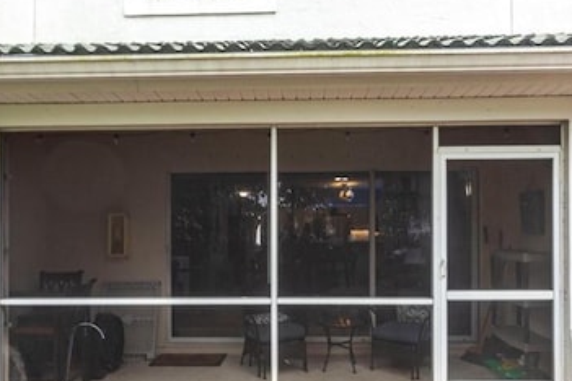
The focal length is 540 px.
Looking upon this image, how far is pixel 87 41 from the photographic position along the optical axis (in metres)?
5.49

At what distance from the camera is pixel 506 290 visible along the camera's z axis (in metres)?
4.74

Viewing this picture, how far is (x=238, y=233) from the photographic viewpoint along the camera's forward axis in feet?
17.5

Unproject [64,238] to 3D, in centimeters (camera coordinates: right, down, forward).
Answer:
(-248, 55, 605)

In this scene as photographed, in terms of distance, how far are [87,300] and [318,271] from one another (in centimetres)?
222

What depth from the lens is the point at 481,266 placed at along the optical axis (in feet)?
15.7

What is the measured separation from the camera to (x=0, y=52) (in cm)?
440

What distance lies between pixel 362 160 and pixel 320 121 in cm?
67

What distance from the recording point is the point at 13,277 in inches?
206

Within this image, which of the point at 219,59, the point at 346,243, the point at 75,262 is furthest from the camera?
the point at 75,262

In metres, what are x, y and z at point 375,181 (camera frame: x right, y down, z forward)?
(0.86, -0.07, 5.17)

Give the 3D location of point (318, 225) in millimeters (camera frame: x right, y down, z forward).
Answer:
(320, 352, 5234)

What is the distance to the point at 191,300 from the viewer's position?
5.07 metres

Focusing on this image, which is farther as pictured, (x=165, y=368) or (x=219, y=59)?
(x=165, y=368)

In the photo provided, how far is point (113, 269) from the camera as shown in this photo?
633cm

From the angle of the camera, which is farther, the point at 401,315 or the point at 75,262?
the point at 75,262

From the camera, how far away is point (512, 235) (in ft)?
15.8

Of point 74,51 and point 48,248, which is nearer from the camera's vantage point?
point 74,51

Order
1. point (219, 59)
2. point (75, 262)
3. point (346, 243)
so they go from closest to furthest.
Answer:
point (219, 59) < point (346, 243) < point (75, 262)

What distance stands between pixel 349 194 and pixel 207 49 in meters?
1.92

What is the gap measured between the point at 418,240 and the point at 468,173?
75 cm

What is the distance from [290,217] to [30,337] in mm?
2756

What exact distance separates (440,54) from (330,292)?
7.43 ft
